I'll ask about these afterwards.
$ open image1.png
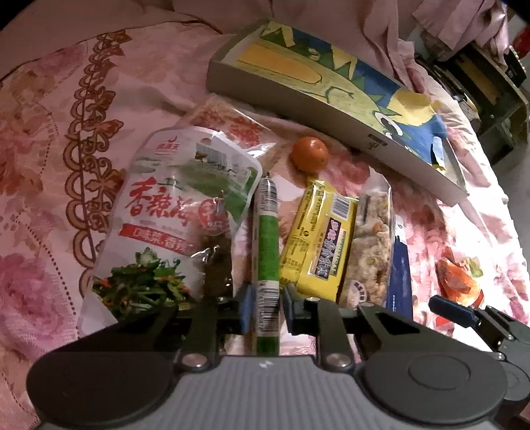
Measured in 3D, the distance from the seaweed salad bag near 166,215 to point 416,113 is 46.6 centimetres.
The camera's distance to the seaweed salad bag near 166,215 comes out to 13.0 centimetres.
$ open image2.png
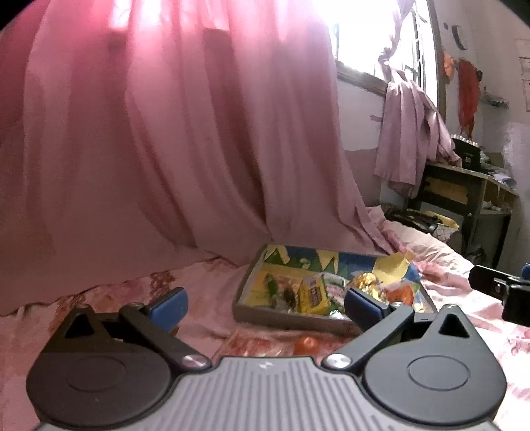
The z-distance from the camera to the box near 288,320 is 35.8 centimetres.
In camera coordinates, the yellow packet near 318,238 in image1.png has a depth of 18.9 centimetres.
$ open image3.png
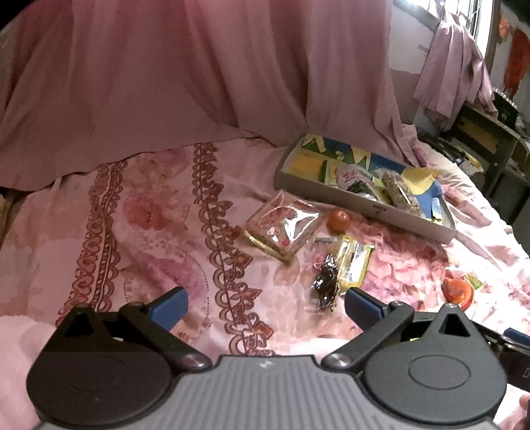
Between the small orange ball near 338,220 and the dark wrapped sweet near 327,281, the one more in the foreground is the dark wrapped sweet.
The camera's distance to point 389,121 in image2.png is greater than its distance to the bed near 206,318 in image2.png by 44.4 centimetres.
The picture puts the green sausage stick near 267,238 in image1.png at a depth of 16.1 centimetres.
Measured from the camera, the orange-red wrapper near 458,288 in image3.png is 28.2 centimetres away.
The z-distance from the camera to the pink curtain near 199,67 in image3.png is 46.2 centimetres.
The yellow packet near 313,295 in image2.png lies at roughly 40.4 centimetres from the camera.
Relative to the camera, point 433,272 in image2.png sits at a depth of 48.6 centimetres.
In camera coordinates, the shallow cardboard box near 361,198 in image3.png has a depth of 37.7 centimetres.
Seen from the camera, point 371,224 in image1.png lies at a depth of 18.1 centimetres.
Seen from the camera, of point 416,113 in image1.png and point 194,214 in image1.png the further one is point 416,113 in image1.png.
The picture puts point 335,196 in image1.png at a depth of 21.0 centimetres.
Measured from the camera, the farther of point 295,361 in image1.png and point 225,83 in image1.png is point 225,83 in image1.png.
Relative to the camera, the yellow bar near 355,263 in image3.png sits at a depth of 31.8 centimetres.
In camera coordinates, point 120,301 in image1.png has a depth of 11.7 centimetres.
